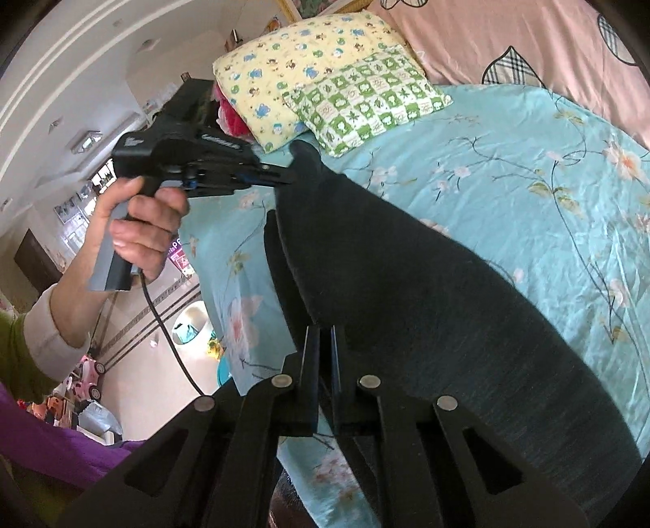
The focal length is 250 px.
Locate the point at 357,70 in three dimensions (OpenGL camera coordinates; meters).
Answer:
(0.084, 0.471, -0.455)

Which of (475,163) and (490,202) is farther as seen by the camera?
(475,163)

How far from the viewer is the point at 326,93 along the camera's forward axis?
0.470 meters

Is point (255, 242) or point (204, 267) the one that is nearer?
point (255, 242)

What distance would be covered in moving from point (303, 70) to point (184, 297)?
1.858m

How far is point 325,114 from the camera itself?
475 mm

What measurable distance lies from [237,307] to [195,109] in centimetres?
22.7

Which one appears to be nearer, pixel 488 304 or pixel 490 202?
pixel 488 304

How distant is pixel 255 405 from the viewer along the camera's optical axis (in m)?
0.066

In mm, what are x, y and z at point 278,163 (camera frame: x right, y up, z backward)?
(-106, 247, -554)

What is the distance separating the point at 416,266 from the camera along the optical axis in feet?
0.631

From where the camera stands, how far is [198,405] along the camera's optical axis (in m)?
0.064

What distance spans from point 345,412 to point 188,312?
1.662m

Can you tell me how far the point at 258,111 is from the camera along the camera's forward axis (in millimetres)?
501

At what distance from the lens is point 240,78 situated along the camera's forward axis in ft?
1.546

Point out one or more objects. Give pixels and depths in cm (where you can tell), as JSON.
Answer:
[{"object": "yellow printed pillow", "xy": [301, 61], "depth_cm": 47.6}, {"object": "floor", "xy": [139, 369], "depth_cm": 151.1}, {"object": "turquoise flowered bed sheet", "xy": [528, 171]}]

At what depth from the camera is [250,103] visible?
489mm

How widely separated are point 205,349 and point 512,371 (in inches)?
61.00
